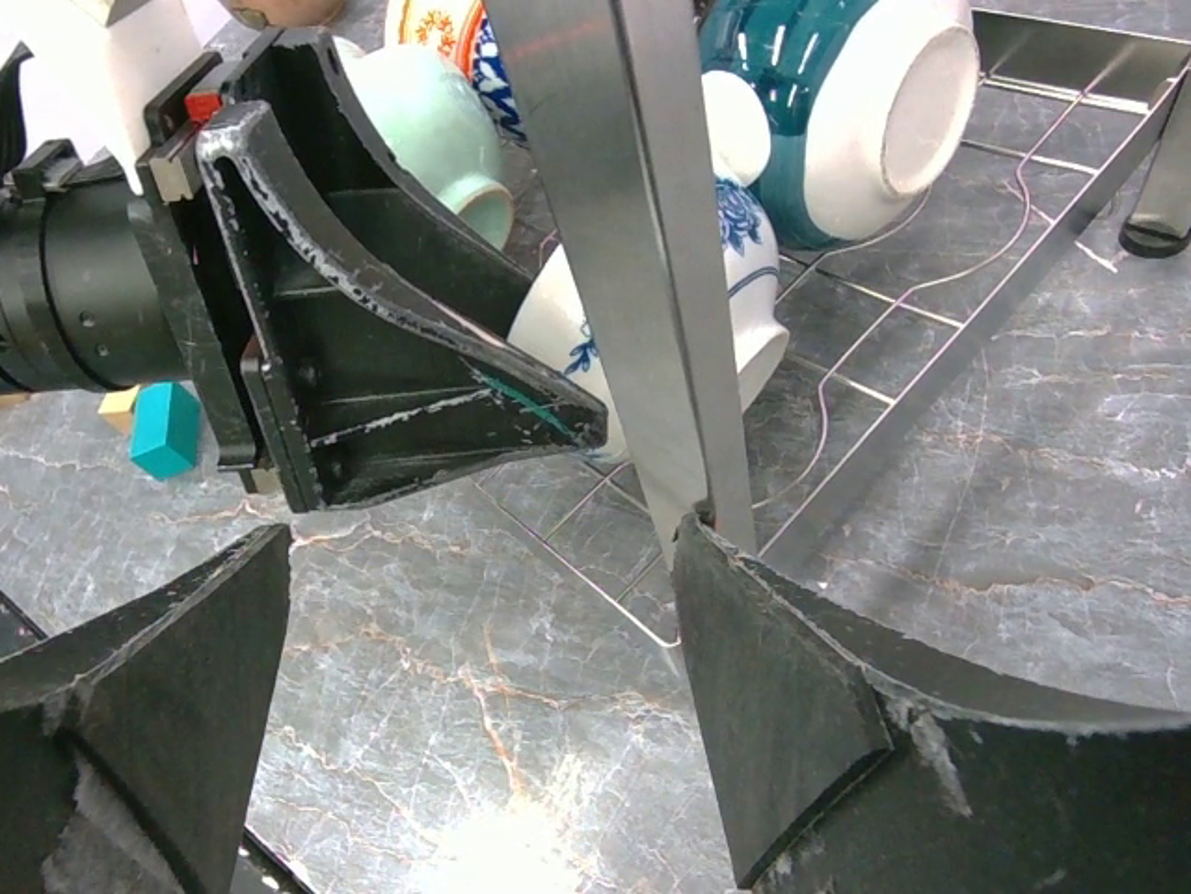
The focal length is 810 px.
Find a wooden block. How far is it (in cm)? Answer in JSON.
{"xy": [166, 405], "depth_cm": 44.8}
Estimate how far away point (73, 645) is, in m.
0.088
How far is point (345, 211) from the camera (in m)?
0.219
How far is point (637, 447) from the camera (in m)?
0.137
